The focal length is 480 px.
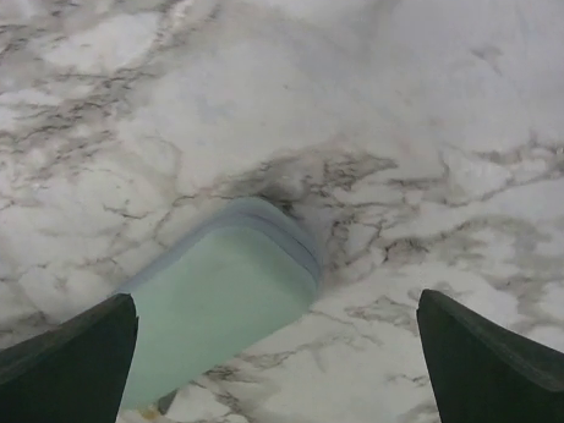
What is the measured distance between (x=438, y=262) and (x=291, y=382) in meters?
0.14

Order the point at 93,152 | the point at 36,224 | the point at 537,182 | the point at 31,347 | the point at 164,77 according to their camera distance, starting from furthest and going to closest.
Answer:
the point at 36,224
the point at 93,152
the point at 164,77
the point at 537,182
the point at 31,347

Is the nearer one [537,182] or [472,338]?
[472,338]

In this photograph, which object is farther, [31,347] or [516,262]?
[516,262]

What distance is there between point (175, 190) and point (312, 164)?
87mm

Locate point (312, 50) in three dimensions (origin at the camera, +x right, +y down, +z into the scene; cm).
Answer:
(1.5, -8.0, 24.4)

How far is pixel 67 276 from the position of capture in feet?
1.13

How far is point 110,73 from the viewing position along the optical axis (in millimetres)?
276

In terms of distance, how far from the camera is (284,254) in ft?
0.77

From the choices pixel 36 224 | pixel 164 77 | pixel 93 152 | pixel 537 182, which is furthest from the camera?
pixel 36 224

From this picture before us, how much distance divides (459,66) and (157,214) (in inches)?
7.62

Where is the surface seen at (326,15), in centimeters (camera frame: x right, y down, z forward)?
(2.1, -9.4, 23.6)

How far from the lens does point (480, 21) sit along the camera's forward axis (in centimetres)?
22.0

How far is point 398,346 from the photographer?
0.982ft

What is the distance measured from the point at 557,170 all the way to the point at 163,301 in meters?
0.21

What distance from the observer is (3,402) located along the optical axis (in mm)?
80

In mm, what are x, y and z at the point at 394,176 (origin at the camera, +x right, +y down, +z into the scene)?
(60, -18, 258)

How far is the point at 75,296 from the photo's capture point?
351 millimetres

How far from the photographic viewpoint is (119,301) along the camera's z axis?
5.34 inches

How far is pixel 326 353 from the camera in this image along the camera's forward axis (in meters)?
0.32

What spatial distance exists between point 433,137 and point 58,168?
23.0cm

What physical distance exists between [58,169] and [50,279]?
0.09 m
